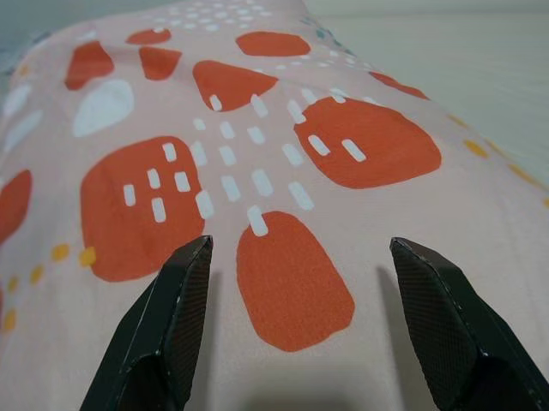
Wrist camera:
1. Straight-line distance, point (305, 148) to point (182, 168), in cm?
Straight line: 6.6 centimeters.
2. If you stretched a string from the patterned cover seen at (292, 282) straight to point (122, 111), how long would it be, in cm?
Looks like 17.1 centimeters.
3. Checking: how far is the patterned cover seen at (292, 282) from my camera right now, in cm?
Its depth is about 13.5 centimeters.
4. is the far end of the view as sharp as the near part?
No, the far end is noticeably softer and blurrier than the near part.
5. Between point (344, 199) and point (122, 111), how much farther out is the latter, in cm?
About 7.5 centimeters.
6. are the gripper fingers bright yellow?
No, the gripper fingers are black.
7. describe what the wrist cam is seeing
A pale pink fabric with large orange-red blobs, white dashes and small yellow dots fills most of the view. Two dark gripper fingers come in from the bottom edge, with nothing held between them. A plain pale surface shows at the upper right.
